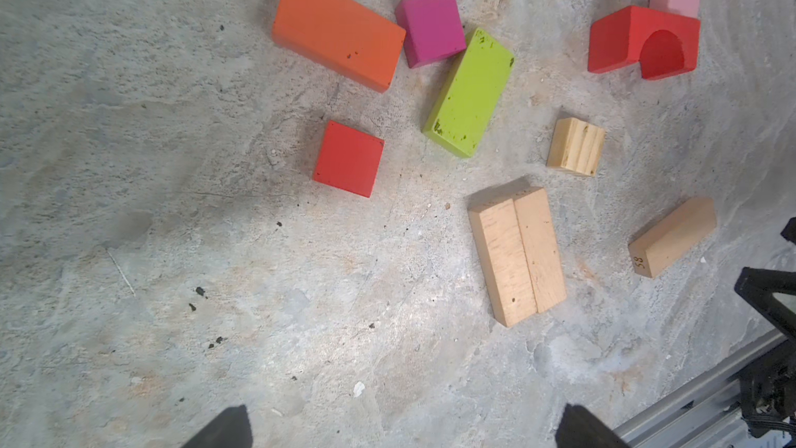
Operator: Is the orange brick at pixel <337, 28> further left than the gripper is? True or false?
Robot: true
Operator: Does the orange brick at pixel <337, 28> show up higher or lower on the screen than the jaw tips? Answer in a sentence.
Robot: In the photo, the orange brick at pixel <337, 28> appears higher than the jaw tips.
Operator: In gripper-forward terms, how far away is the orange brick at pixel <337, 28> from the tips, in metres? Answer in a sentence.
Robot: Looking down the gripper's axis, the fingertips are behind the orange brick at pixel <337, 28> by 0.129 metres.
